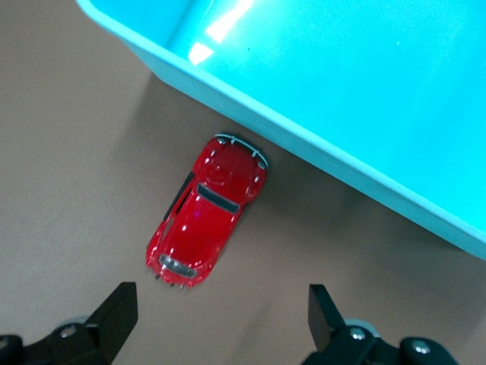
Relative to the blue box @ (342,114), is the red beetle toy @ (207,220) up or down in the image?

down

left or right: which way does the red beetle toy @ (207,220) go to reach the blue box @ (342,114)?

right

